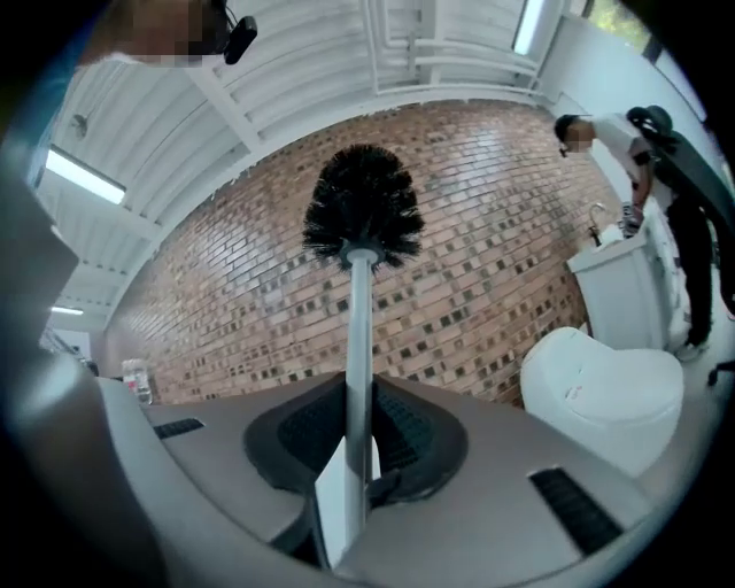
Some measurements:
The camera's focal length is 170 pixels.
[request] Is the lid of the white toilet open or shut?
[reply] Shut
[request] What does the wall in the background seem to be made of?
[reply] Brick
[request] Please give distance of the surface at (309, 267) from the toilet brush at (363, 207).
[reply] The vector from the surface at (309, 267) to the toilet brush at (363, 207) has a length of 810 mm.
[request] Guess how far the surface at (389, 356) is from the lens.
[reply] Looking through the camera, the surface at (389, 356) is about 741 mm away.
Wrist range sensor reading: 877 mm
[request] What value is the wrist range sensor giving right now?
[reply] 877 mm
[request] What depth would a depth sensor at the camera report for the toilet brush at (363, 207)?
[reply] The camera sees the toilet brush at (363, 207) at a depth of 109 mm.
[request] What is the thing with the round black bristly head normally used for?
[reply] Scrubbing toilets
